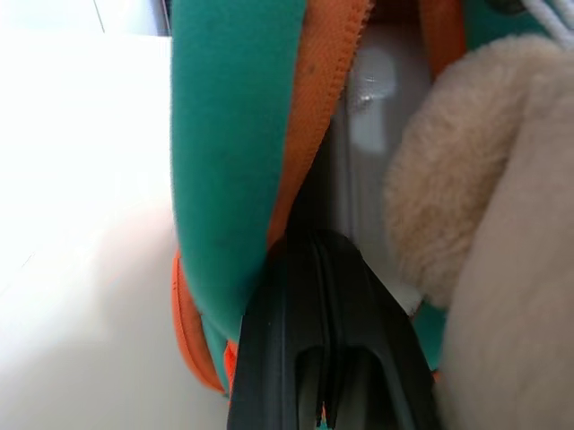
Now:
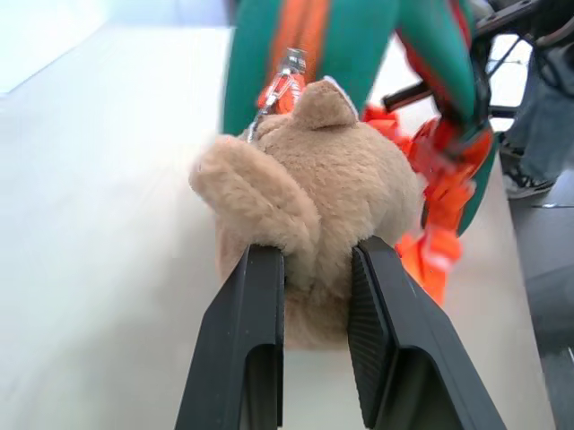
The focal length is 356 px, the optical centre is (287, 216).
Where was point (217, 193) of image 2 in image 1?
moved
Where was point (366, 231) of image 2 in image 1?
moved
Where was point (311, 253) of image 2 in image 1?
moved
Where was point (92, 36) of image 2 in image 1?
out of view
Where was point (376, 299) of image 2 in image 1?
on the gripper
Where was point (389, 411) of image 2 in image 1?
on the gripper
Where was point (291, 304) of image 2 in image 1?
moved
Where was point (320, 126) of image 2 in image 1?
moved
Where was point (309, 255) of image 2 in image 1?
moved
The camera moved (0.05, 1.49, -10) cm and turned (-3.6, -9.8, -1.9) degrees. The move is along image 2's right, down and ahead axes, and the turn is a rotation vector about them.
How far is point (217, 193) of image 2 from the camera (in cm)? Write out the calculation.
Match in image 1: it moved, so can't triangulate
Depth ≈ 8.1 cm
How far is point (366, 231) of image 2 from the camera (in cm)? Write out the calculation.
Match in image 1: it moved, so can't triangulate
Depth ≈ 8.7 cm
